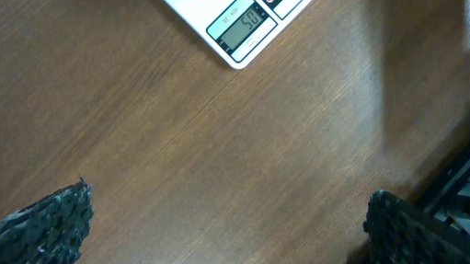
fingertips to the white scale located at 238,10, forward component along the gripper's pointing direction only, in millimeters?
Something like 288 millimeters.

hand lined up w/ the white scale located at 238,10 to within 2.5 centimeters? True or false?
True.

